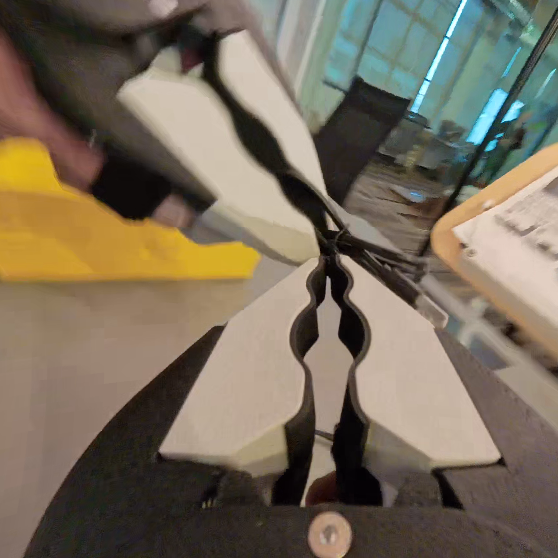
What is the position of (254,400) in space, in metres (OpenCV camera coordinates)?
(-0.004, 0.026, 0.074)

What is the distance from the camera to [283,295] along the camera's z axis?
0.354ft

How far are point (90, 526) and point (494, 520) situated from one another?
0.204 feet

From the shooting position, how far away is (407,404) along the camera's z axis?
69mm

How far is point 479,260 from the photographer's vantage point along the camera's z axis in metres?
0.323

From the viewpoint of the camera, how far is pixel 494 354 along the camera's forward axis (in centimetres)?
52.8

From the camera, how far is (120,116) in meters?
0.113

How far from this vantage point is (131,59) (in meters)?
0.119

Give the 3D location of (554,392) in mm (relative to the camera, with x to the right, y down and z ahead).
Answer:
(428, 178, 483)

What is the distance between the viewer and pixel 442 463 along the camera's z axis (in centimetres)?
5.8

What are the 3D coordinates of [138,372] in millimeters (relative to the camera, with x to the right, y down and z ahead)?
(-121, 85, 332)

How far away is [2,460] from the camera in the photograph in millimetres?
250

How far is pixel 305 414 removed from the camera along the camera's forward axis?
7.0cm
